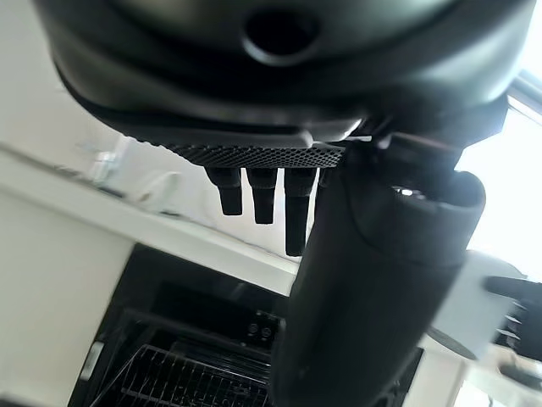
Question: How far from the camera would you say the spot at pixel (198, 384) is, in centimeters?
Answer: 47.9 cm, roughly.

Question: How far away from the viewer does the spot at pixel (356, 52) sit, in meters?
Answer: Close to 0.042 m.

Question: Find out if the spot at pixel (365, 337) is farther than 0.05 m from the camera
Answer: yes

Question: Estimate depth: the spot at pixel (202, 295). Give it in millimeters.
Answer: Roughly 457 mm from the viewpoint.

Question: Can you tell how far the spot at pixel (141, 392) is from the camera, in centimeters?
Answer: Looks like 45.9 cm.

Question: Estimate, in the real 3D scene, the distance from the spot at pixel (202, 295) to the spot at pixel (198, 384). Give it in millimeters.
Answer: The distance is about 175 mm.

